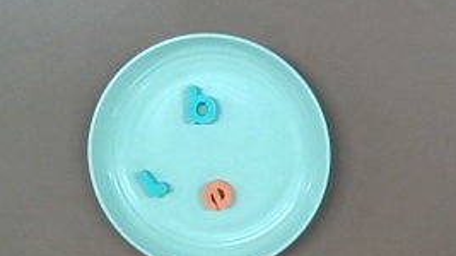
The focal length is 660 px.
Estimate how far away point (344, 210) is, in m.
0.57
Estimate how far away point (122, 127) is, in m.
0.55
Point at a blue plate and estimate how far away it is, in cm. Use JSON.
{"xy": [205, 108], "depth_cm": 55.3}
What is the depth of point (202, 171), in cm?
56.1
